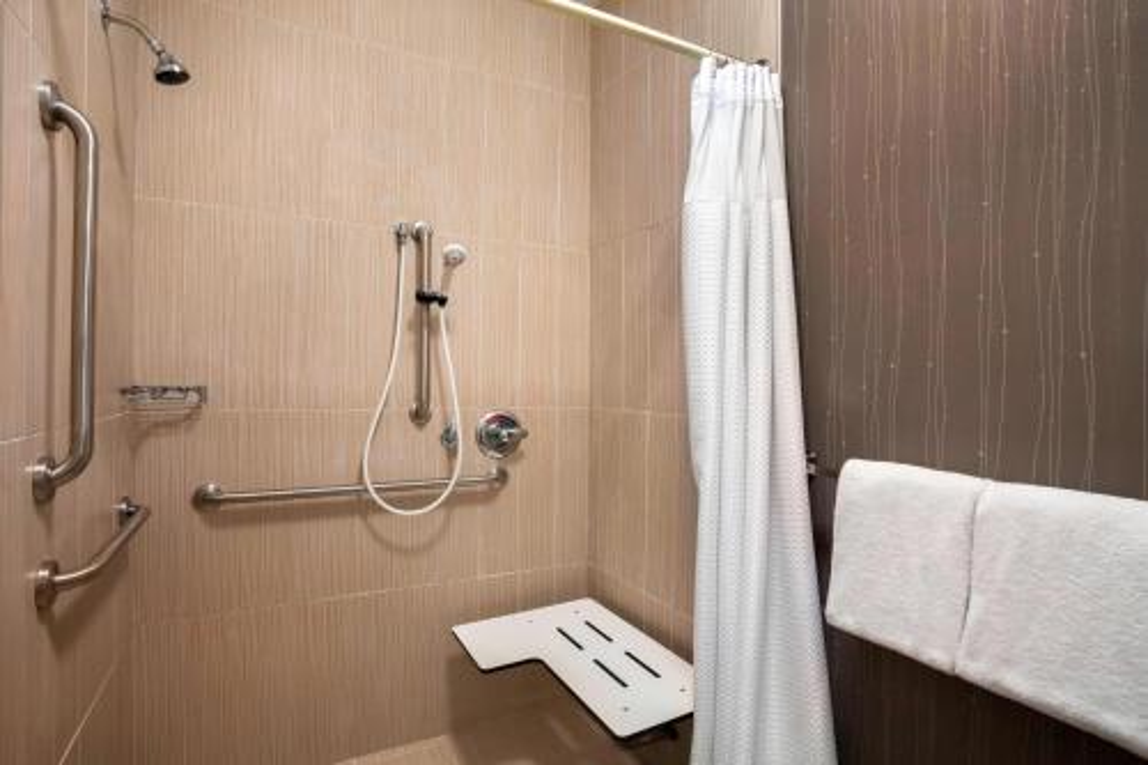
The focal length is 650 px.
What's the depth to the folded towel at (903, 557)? I'd estimate 108.6 centimetres.
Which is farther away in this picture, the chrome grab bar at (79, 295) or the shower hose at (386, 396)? The shower hose is the more distant one.
